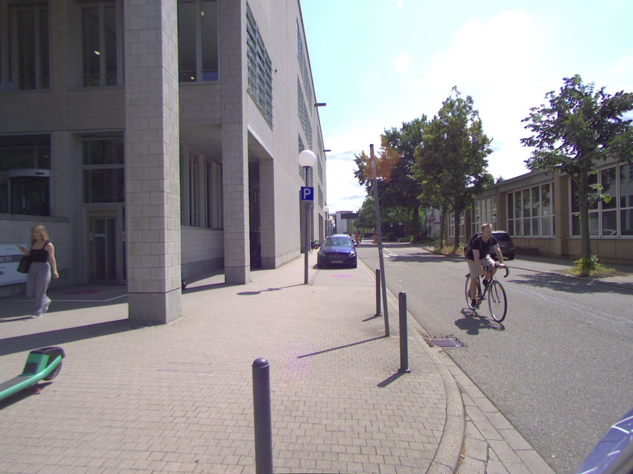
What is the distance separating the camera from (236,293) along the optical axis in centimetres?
974

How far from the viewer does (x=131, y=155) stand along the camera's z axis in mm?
6388

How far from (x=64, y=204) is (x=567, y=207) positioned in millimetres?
22703

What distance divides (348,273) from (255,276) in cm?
366

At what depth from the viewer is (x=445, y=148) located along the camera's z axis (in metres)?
29.9

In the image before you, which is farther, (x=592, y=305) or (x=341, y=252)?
(x=341, y=252)

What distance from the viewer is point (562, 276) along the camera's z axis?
514 inches

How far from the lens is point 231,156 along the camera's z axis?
38.7 ft

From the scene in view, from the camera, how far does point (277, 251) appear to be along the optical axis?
17788 mm

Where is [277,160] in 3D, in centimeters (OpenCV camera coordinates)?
(-187, -348, 1843)

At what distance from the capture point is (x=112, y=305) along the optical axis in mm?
8246

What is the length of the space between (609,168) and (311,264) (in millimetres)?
16423

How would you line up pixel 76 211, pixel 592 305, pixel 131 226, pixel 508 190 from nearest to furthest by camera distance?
pixel 131 226, pixel 592 305, pixel 76 211, pixel 508 190

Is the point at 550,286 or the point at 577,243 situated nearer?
the point at 550,286

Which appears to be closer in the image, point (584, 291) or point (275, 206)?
point (584, 291)

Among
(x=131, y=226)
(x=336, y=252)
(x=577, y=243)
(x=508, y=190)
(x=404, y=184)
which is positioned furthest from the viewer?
(x=404, y=184)

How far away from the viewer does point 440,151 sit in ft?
90.1

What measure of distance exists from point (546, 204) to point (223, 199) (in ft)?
68.2

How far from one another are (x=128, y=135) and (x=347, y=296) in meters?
5.62

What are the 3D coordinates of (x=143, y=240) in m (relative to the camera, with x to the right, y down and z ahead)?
(-2.85, 0.05, 6.40)

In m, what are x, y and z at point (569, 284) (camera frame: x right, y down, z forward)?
(6.97, 1.28, 11.00)

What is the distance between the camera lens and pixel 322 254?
1762 cm

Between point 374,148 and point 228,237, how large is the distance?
6611mm
